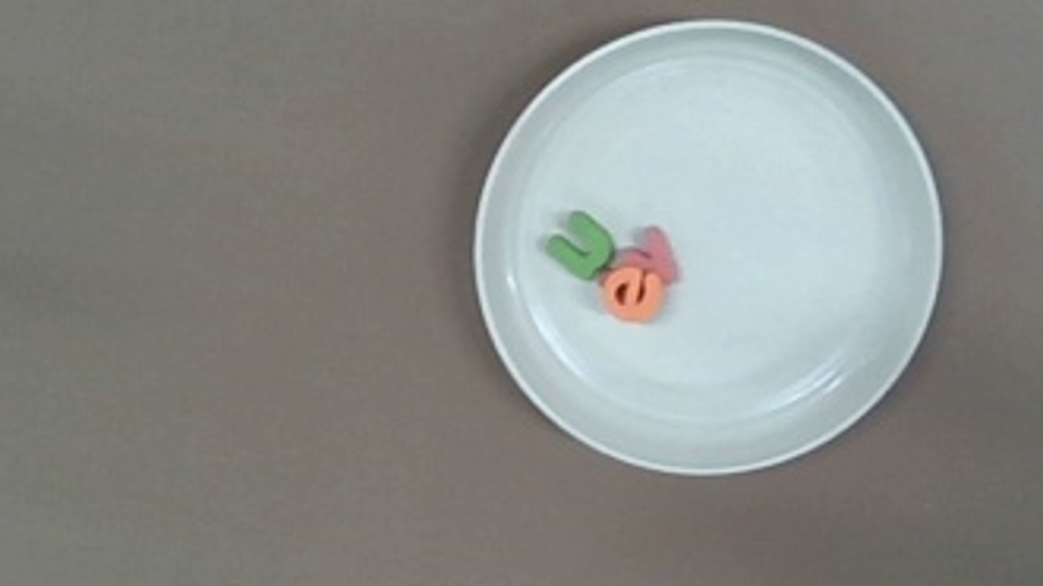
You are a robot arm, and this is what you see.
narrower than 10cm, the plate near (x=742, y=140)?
nope
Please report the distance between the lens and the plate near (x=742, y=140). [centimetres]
Looks like 52.2cm.
